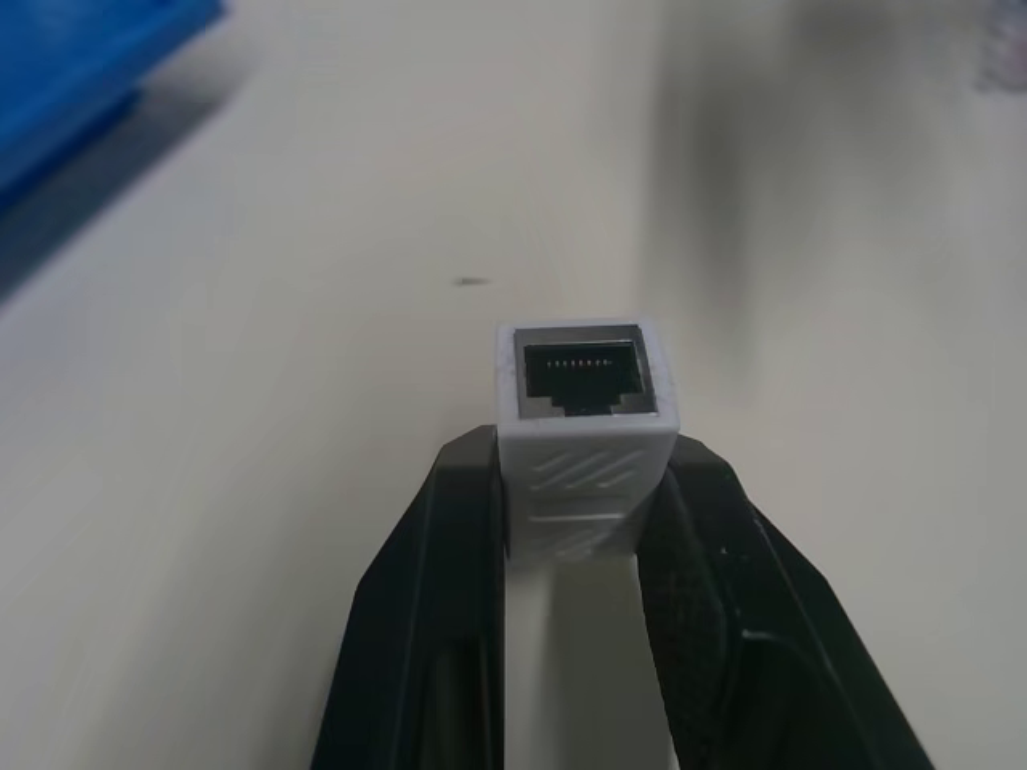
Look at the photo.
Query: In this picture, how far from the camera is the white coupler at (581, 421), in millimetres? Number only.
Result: 74
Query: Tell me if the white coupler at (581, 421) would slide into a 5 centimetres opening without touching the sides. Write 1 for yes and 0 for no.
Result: 1
